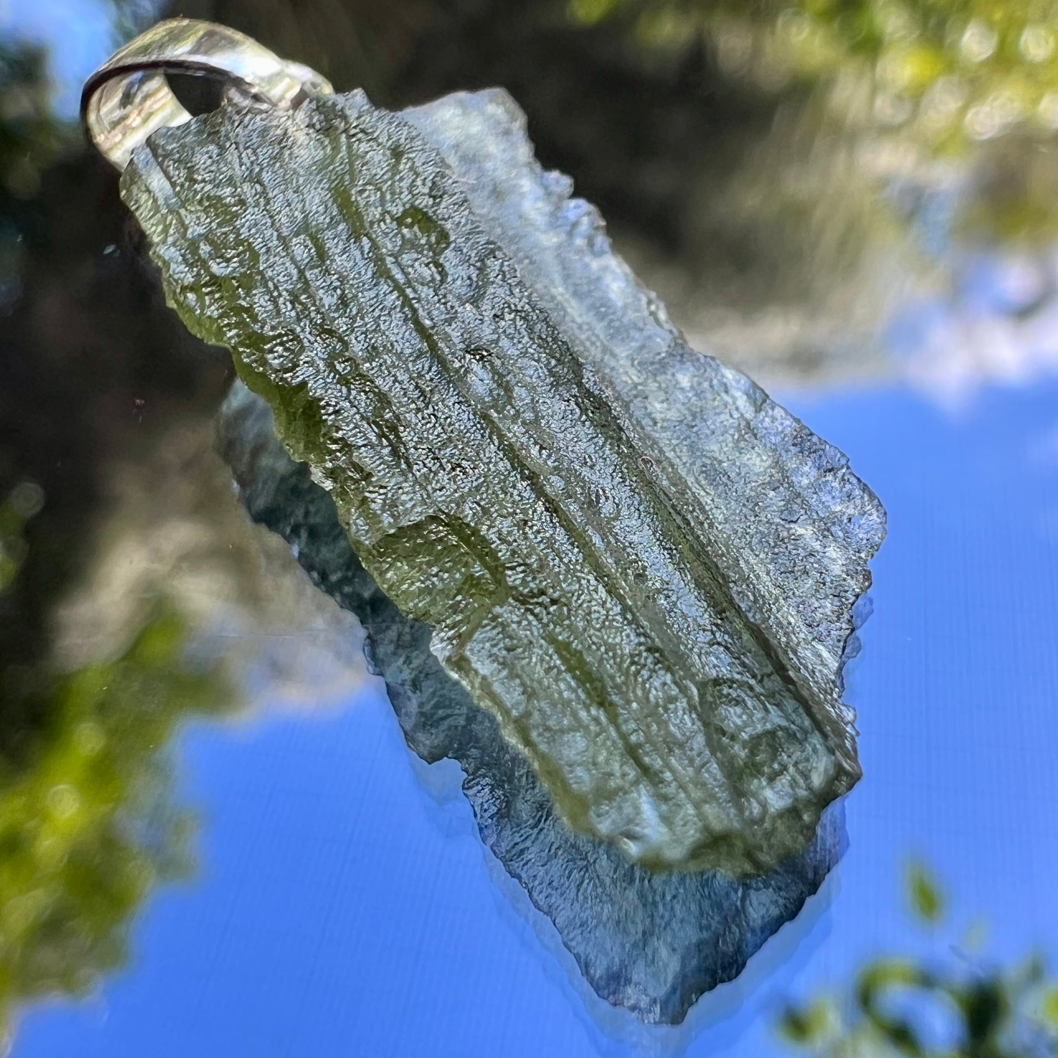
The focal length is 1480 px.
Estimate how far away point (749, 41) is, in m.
0.056
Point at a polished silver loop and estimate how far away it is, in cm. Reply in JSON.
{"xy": [186, 52], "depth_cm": 4.4}
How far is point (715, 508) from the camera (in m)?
0.040
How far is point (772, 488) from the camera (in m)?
0.041
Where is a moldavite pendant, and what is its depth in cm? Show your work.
Pixel: (534, 461)
Edge pixels: (230, 106), (826, 804)
Span in the image = √((826 − 230)² + (804 − 106)²) = 918 px
True span ≈ 2.4 cm
Depth = focal length × true span ÷ span in the image = 1480 × 2.4 ÷ 918 = 3.9 cm
